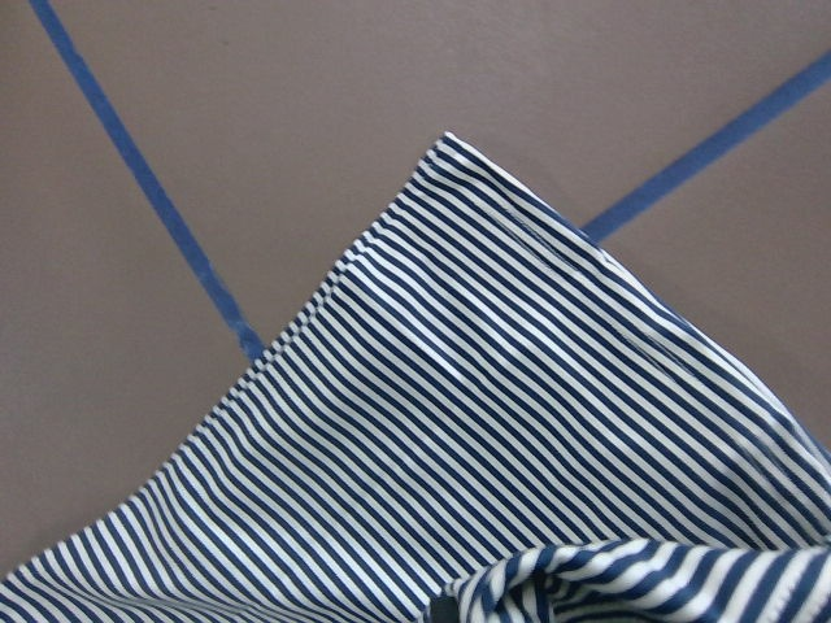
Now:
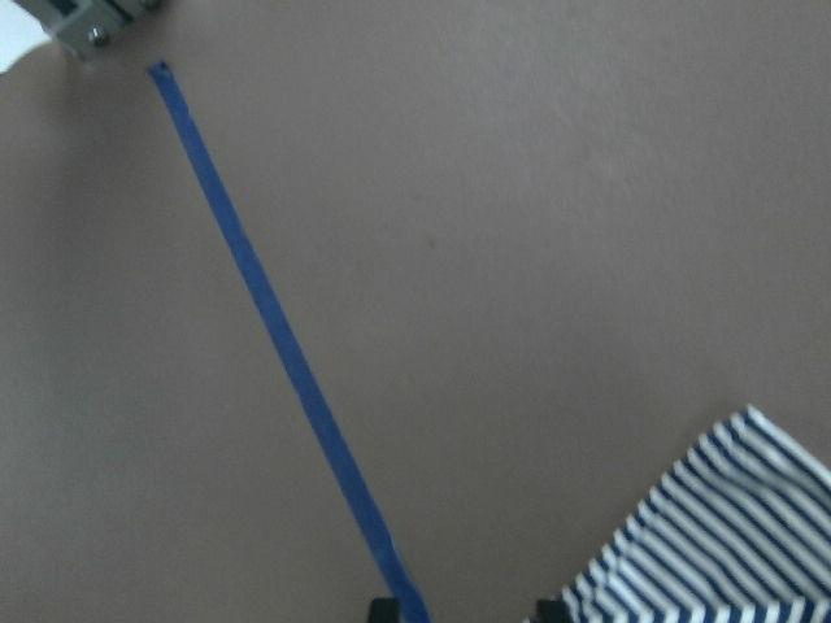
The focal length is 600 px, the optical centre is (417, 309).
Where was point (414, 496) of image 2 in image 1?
[226, 232]
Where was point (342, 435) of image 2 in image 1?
[169, 198]
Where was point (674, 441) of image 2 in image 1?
[406, 161]
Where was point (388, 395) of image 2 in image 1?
[202, 162]
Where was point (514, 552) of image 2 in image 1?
[299, 258]
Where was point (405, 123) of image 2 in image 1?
out of view
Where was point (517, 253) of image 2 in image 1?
[292, 40]
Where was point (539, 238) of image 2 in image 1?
[308, 26]
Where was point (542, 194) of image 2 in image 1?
out of view
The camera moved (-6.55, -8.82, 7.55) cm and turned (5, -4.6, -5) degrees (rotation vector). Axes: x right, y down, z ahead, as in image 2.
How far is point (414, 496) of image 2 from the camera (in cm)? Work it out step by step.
In image 1: (226, 232)
Lens distortion: small
With the camera's turn undone = (226, 232) rotated by (-5, 4.6, 5) degrees = (284, 272)
Disparity in y = 272 − 496 = -224 px
Pixels from centre = 272 − 309 = -37 px
Depth = (focal length × move down − pixels from centre × move ahead) / disparity = (600 × (-8.82) − (-37) × 7.55) / (-224) = (-5292 − (-279.35)) / (-224) = -5012.65 / (-224) = 22.4 cm
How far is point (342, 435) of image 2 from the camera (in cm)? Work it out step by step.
In image 1: (169, 198)
Lens distortion: small
With the camera's turn undone = (169, 198) rotated by (-5, 4.6, 5) degrees = (234, 236)
Disparity in y = 236 − 435 = -199 px
Pixels from centre = 236 − 309 = -73 px
Depth = (focal length × move down − pixels from centre × move ahead) / disparity = (600 × (-8.82) − (-73) × 7.55) / (-199) = (-5292 − (-551.15)) / (-199) = -4740.85 / (-199) = 23.8 cm
